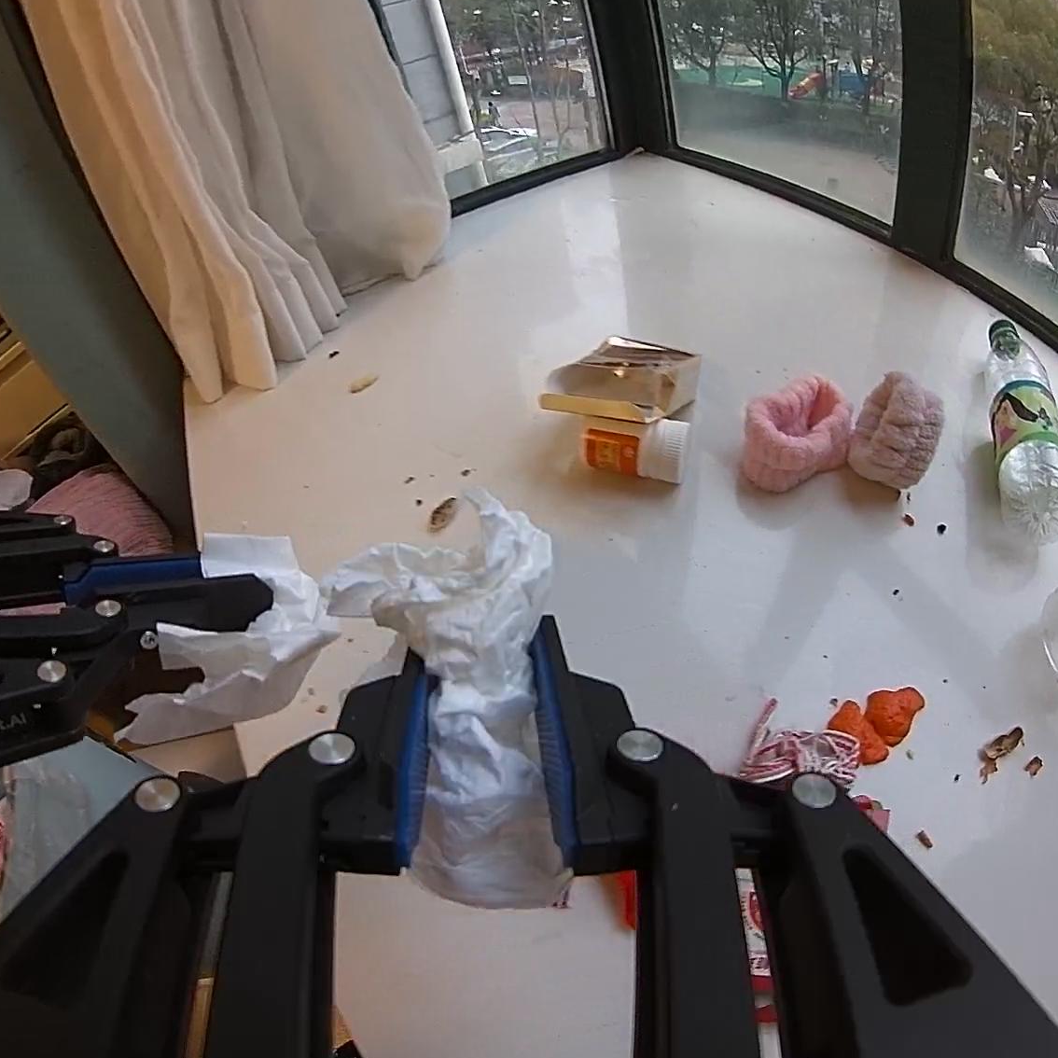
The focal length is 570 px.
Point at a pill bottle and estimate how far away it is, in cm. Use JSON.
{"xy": [649, 452], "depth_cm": 34.7}
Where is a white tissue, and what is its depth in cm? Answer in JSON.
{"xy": [255, 670], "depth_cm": 13.8}
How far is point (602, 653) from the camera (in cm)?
30.5
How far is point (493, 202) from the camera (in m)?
0.752
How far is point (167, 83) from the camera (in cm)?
34.4
